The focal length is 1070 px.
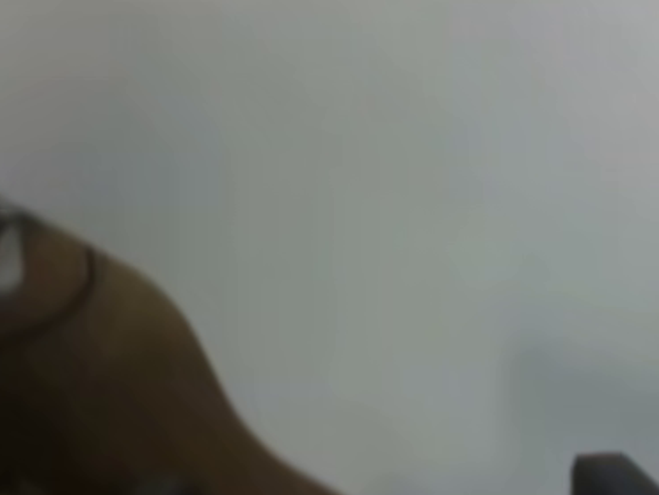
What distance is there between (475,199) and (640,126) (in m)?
0.05

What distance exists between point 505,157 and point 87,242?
0.12m

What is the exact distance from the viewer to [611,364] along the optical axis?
288mm

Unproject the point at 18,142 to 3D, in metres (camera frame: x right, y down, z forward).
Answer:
(-0.087, -0.029, 0.302)

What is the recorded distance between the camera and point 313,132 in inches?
11.79

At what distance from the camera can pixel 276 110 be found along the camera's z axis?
0.986ft

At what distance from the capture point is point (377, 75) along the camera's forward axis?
301mm

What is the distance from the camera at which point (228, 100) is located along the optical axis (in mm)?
301

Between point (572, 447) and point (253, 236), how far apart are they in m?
0.10

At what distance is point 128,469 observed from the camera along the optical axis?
289 millimetres

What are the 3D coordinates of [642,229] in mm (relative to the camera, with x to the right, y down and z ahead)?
(85, -5, 292)

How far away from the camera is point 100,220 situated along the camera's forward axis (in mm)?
298

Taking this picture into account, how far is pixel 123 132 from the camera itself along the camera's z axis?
0.30 metres

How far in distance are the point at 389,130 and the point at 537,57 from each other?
0.151 feet

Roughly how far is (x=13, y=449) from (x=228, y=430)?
0.190 ft

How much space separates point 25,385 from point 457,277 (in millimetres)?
121

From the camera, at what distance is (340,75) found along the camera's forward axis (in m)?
0.30

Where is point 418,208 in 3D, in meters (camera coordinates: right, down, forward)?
(0.025, -0.011, 0.296)
